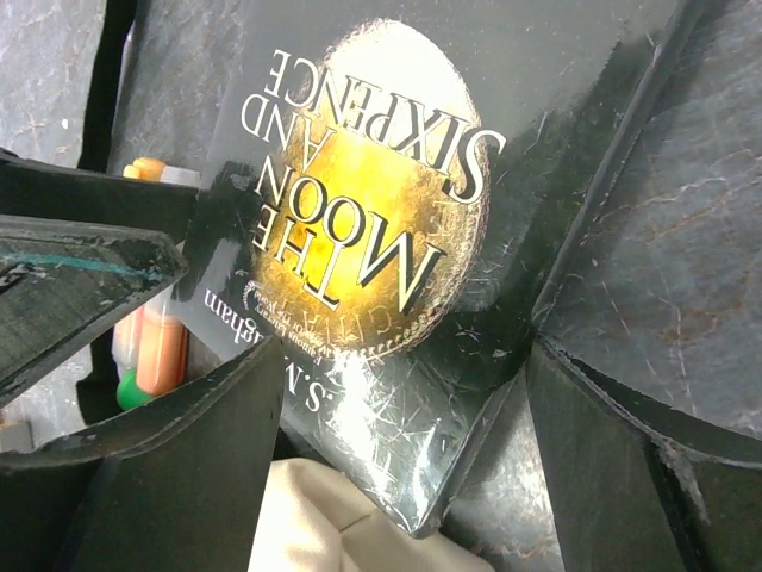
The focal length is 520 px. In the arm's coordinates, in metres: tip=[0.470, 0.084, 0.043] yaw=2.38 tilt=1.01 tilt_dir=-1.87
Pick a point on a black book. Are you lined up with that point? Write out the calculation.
Black book: pixel (431, 122)
Where the gripper would land if it went straight down: (413, 343)
Error right in the image ≈ 0.006 m
Error up in the image ≈ 0.064 m
Image right, in the arm's axes = (cos(yaw), sin(yaw)) = (cos(2.38), sin(2.38)) = (-0.724, 0.690)
Image up, in the arm's axes = (-sin(yaw), cos(yaw)) = (-0.690, -0.724)
Move = error right * image right + error up * image up = 0.006 * (-0.724, 0.690) + 0.064 * (-0.690, -0.724) = (-0.049, -0.042) m
Target = tip + move = (0.470, 0.084) + (-0.049, -0.042) = (0.421, 0.042) m
Length of the move = sqrt((-0.049)^2 + (-0.042)^2) = 0.065 m
Lined up (within 0.02 m)? 0.065 >= 0.02, so no
